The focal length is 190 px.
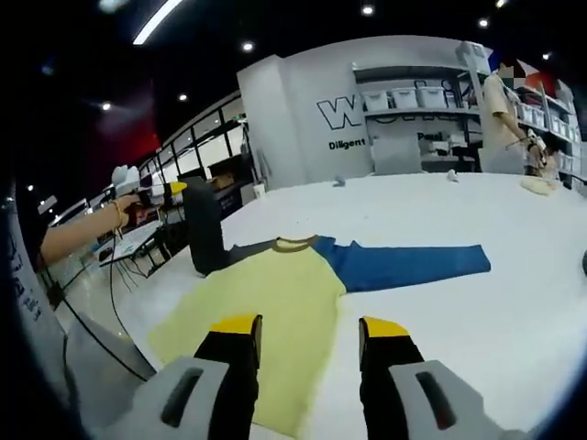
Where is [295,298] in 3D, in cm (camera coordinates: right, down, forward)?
(-1.7, 12.5, 33.4)

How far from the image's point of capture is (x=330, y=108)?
7.770ft

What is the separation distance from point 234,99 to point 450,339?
14.474ft

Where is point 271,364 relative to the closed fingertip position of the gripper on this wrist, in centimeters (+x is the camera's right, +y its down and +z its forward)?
(-5.8, 13.1, 9.0)

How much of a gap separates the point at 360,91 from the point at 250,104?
1.61 metres

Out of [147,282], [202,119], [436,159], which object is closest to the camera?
[147,282]

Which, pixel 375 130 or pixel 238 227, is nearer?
pixel 238 227

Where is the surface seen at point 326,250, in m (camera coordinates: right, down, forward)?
(0.049, 0.050, 0.447)

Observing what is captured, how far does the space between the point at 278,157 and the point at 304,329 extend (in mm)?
2715

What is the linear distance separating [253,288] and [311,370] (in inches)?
8.99

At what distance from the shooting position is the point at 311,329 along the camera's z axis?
26.4cm

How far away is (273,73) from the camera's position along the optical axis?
2094 millimetres

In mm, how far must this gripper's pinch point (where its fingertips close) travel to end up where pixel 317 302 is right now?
198

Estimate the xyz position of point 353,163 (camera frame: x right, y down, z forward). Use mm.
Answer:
(703, -954, 2643)

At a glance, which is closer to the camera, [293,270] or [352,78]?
[293,270]

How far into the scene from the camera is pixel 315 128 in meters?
2.57

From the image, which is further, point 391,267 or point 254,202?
point 254,202

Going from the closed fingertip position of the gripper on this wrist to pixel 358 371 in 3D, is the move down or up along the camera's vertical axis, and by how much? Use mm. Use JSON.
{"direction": "down", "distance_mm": 120}

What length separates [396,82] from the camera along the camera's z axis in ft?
6.07

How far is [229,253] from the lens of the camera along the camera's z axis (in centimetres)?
54.3

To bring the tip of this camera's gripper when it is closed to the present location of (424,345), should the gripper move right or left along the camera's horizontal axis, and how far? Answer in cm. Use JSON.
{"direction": "right", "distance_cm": 14.5}

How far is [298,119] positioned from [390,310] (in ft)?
9.50

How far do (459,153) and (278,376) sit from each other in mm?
2507

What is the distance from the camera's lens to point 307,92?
2328 millimetres

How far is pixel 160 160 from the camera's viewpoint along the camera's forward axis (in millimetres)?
4332

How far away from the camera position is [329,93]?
225.8cm

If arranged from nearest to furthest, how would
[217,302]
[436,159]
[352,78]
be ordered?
[217,302] < [436,159] < [352,78]
